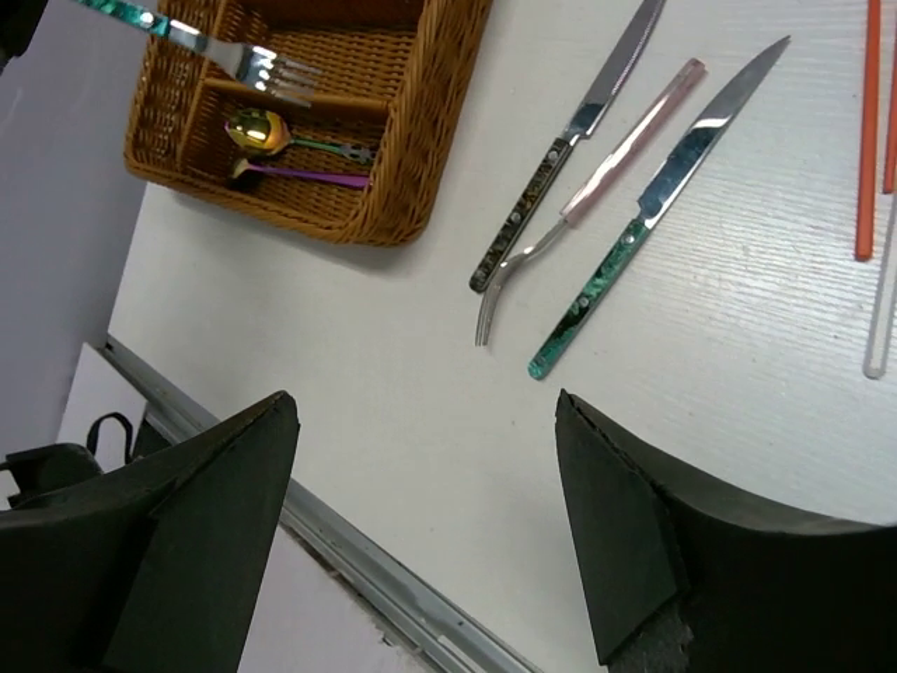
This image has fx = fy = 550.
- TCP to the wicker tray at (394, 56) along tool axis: 38cm
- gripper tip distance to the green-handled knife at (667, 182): 25cm
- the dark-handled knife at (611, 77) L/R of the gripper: Right
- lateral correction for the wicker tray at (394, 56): Left
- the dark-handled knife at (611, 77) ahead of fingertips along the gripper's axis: 27cm
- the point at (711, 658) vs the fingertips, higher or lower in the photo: Lower
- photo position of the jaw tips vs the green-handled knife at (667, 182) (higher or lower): Lower
